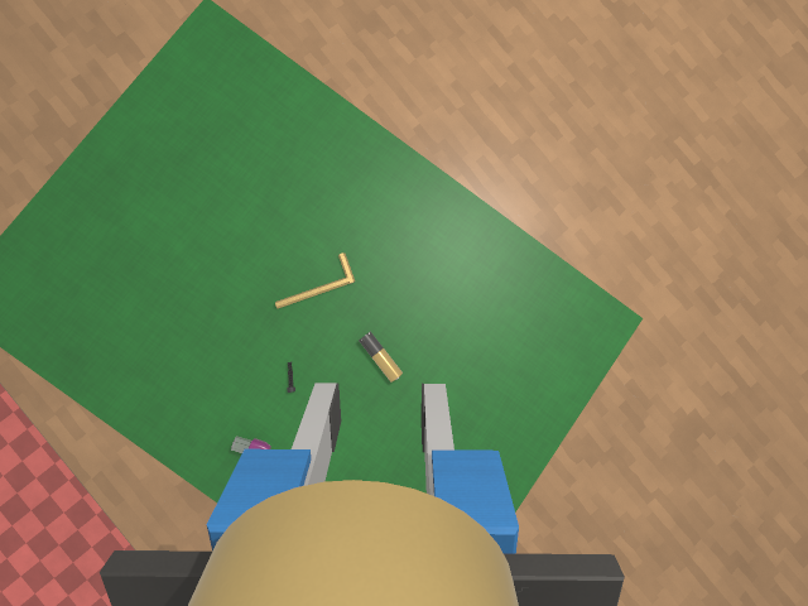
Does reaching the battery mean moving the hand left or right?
left

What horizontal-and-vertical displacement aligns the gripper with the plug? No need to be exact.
13 centimeters to the left; 18 centimeters down

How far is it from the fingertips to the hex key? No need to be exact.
approx. 28 centimeters

